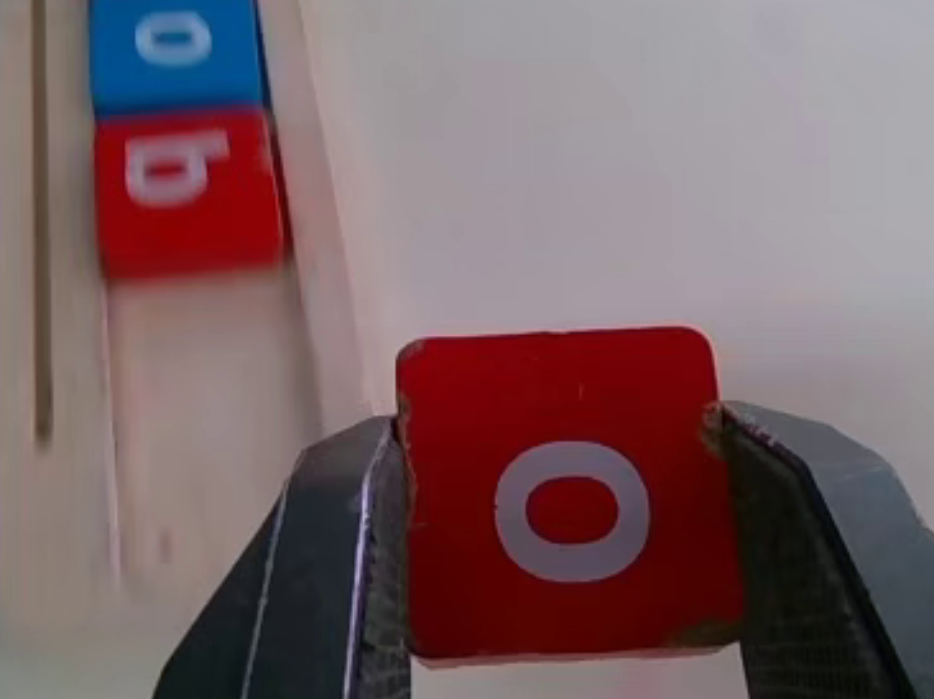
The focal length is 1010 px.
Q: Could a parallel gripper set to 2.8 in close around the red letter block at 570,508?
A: yes
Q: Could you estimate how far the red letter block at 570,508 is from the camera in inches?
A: 3.7 in
